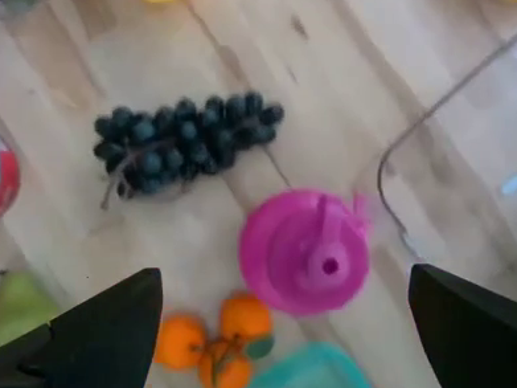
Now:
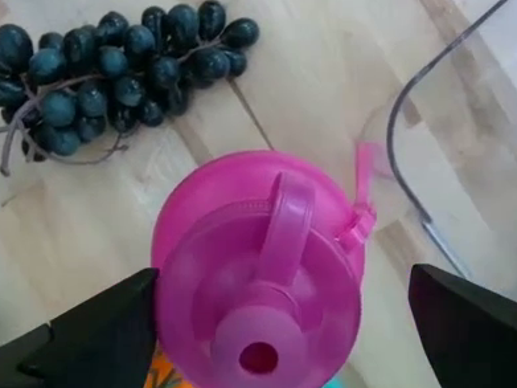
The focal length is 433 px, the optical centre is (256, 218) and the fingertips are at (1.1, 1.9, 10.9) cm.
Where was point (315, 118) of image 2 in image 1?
[323, 171]
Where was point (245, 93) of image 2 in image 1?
[273, 154]
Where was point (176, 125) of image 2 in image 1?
[224, 175]
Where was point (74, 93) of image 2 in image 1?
[162, 152]
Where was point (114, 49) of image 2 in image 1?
[189, 123]
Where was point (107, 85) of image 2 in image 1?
[184, 147]
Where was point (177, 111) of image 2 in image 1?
[227, 166]
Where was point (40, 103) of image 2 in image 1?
[136, 159]
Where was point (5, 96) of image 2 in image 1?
[114, 153]
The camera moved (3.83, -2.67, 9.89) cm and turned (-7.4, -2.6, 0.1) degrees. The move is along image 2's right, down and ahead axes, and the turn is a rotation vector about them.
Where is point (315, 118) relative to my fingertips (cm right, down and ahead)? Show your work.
Match in image 1: (323, 171)
Lens distortion: small
Corrected for the turn = (323, 171) rotated by (7.4, 2.6, -0.1) degrees = (345, 113)
Disparity in x = 345 - 315 = 30 px
Pixels from centre = 345 - 256 = 89 px
Depth = (focal length * move right - pixels from centre * move ahead) / disparity = (433 * 3.83 - 89 * 9.89) / 30 = (1658.39 - 880.21) / 30 = 778.18 / 30 = 25.9 cm
Right of the camera = (x - centre x) * depth / focal length = (315 - 256) * 25.9 / 433 = 3.5 cm
Down from the camera = (y - centre y) * depth / focal length = (118 - 218) * 25.9 / 433 = -6.0 cm
From the fingertips = (right, down, depth) - fingertips = (3.5, -6.0, 25.9) - (1.1, 1.9, 10.9) = (2.4, -7.9, 15.0) cm
Is that point where the fingertips would close? no
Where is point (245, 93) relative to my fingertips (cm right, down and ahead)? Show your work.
Match in image 1: (273, 154)
Lens distortion: small
Corrected for the turn = (273, 154) rotated by (7.4, 2.6, -0.1) degrees = (293, 95)
Disparity in x = 293 - 245 = 48 px
Pixels from centre = 293 - 256 = 37 px
Depth = (focal length * move right - pixels from centre * move ahead) / disparity = (433 * 3.83 - 37 * 9.89) / 48 = (1658.39 - 365.93) / 48 = 1292.46 / 48 = 26.9 cm
Right of the camera = (x - centre x) * depth / focal length = (245 - 256) * 26.9 / 433 = -0.7 cm
Down from the camera = (y - centre y) * depth / focal length = (93 - 218) * 26.9 / 433 = -7.8 cm
From the fingertips = (right, down, depth) - fingertips = (-0.7, -7.8, 26.9) - (1.1, 1.9, 10.9) = (-1.8, -9.7, 16.0) cm
Is that point where the fingertips would close? no
